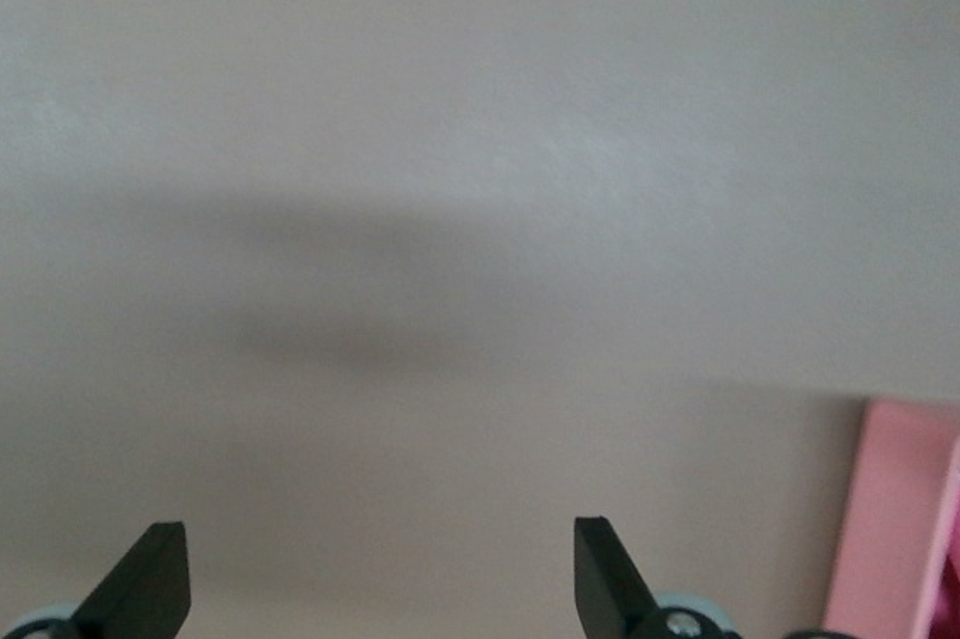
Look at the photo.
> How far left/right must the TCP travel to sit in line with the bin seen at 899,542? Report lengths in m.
0.316m to the right
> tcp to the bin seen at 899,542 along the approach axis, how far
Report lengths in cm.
About 23.7cm
